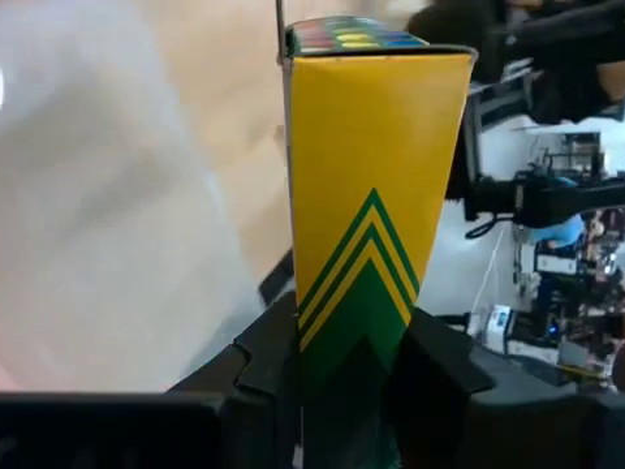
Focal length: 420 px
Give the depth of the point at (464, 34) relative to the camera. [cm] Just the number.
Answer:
48.6
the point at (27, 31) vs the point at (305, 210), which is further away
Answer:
point at (27, 31)
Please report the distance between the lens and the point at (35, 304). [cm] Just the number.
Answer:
20.6
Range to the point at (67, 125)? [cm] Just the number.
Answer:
21.2
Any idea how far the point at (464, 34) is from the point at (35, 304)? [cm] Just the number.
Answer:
49.5
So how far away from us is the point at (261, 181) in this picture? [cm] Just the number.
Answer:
34.0
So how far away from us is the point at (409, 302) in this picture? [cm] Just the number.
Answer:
7.4
